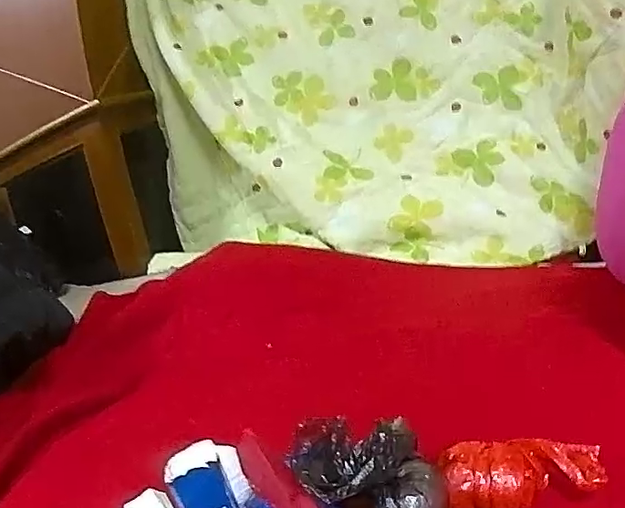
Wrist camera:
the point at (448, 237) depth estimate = 94.6cm
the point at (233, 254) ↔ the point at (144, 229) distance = 40.2cm
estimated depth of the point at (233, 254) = 89.7cm
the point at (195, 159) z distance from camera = 124.0cm
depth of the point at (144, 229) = 120.9cm
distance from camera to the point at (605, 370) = 46.9cm
